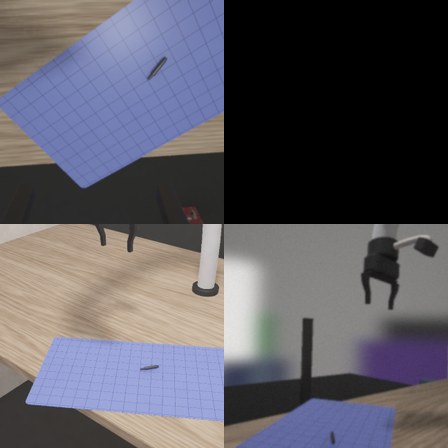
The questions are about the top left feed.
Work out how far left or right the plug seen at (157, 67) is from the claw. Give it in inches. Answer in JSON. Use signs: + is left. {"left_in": -4.1}
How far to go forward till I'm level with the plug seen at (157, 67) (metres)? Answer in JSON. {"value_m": 0.279}
